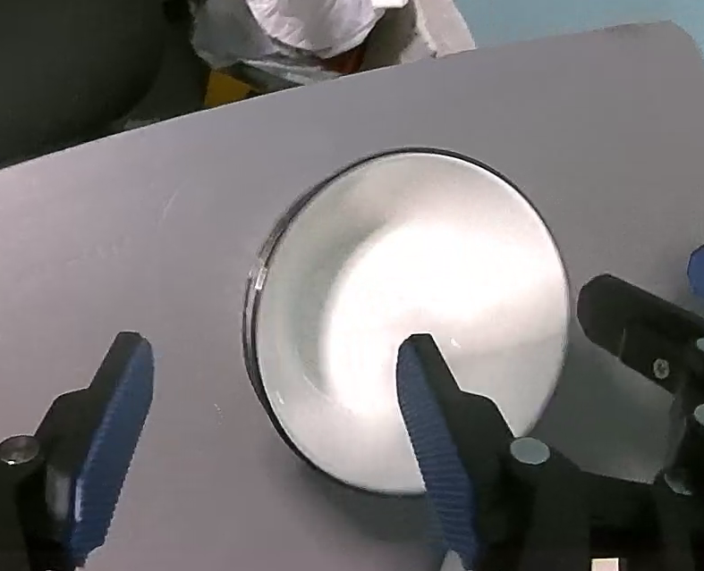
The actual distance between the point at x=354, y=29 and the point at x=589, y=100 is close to 385 mm.
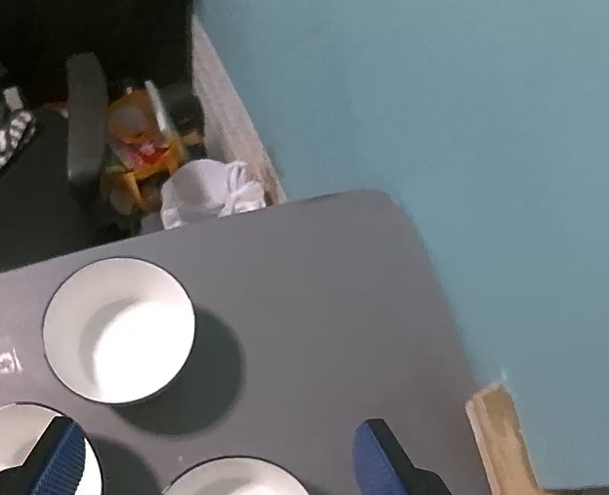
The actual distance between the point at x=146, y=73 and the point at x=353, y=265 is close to 909 mm.
